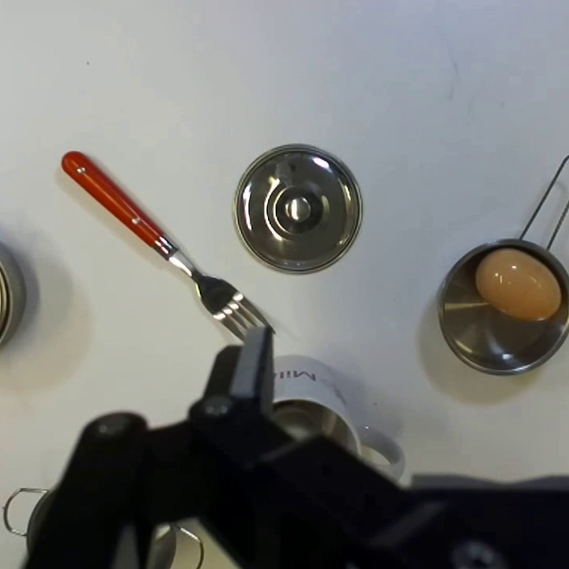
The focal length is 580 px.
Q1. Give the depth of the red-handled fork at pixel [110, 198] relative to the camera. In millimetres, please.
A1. Somewhere near 407 millimetres.

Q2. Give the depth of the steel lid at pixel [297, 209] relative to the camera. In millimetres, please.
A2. Somewhere near 417 millimetres.

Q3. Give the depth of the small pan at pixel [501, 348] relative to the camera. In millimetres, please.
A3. Somewhere near 424 millimetres.

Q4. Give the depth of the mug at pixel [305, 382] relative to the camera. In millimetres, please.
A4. Somewhere near 371 millimetres.

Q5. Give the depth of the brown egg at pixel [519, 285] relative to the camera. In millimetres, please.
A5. Somewhere near 399 millimetres.

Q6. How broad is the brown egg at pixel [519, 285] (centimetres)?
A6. roughly 4.4 centimetres

